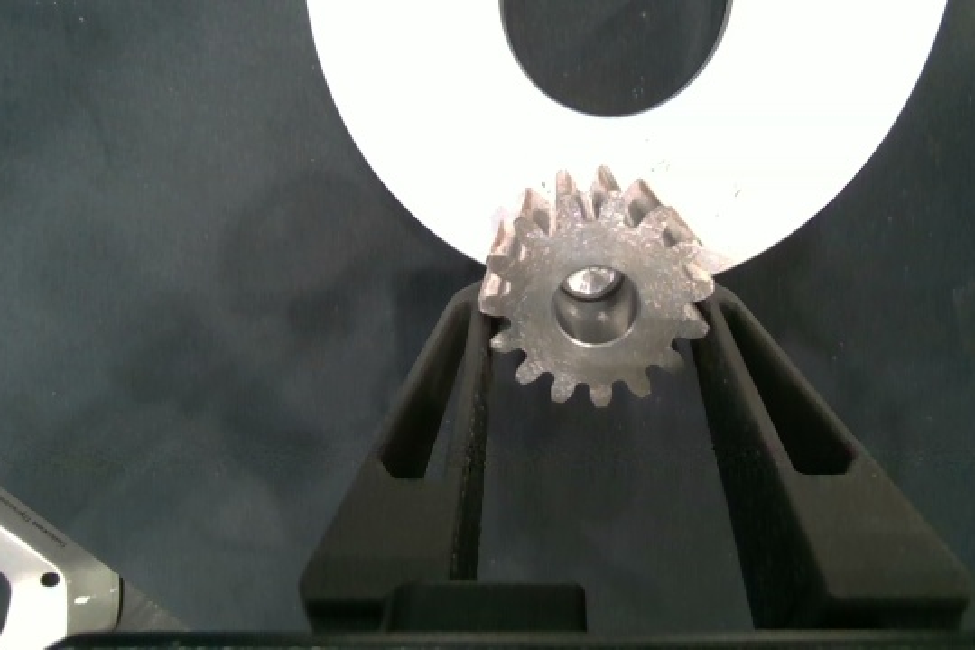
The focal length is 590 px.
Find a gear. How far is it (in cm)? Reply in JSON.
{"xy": [641, 271], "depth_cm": 10.1}
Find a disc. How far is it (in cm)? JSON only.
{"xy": [746, 152], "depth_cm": 13.6}
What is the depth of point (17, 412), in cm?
19.6
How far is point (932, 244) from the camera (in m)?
0.147
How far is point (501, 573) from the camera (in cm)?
20.6
